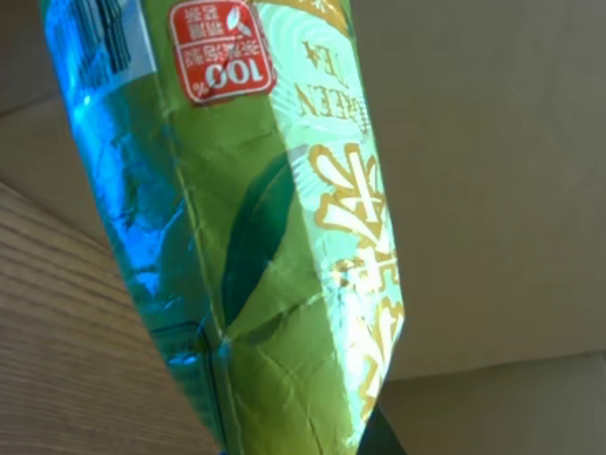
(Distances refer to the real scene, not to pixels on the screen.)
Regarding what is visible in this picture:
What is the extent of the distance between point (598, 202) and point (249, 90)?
1.129 ft

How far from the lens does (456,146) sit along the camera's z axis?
274mm

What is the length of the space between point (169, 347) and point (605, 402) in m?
0.788

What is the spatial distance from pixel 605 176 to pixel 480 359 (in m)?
0.459

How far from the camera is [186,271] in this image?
0.066 meters

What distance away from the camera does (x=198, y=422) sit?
335 mm

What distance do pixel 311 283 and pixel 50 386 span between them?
21.9 centimetres

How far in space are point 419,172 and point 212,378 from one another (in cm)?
25.3

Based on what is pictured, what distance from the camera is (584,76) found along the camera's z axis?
0.231 meters

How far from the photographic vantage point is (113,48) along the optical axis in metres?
0.069

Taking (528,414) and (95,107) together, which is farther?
(528,414)

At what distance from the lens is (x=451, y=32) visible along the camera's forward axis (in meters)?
0.204

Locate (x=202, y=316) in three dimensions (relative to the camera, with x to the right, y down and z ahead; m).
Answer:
(-0.015, 0.013, 0.065)

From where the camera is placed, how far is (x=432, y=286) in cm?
45.1

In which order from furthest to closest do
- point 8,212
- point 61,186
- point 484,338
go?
point 484,338 → point 61,186 → point 8,212

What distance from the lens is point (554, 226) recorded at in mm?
355

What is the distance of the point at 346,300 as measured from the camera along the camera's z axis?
0.067 meters

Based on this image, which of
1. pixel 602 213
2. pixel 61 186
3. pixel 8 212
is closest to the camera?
pixel 8 212

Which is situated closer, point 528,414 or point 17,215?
point 17,215

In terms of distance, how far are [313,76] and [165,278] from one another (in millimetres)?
40

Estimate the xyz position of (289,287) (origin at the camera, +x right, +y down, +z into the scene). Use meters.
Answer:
(-0.002, 0.009, 0.065)

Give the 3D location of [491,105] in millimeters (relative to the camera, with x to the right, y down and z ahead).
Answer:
(105, -68, 246)

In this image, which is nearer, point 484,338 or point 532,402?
point 484,338
